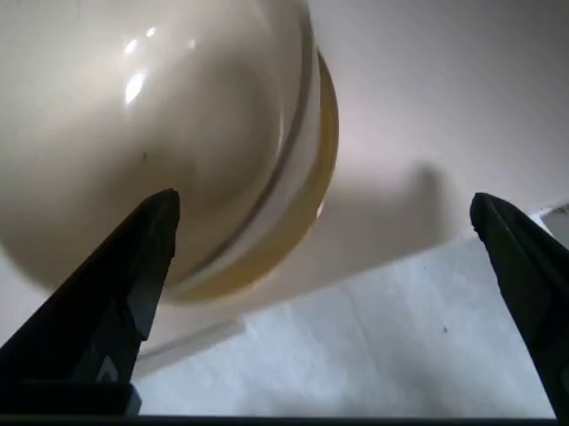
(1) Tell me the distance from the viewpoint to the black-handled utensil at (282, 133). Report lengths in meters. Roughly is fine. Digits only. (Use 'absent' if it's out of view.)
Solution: absent
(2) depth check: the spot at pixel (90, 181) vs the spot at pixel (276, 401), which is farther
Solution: spot at pixel (276, 401)
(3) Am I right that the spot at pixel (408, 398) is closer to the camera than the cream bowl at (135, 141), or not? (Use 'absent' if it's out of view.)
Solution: No
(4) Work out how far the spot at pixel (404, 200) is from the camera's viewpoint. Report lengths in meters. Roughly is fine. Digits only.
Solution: 0.16
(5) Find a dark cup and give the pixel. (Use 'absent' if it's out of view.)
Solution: absent
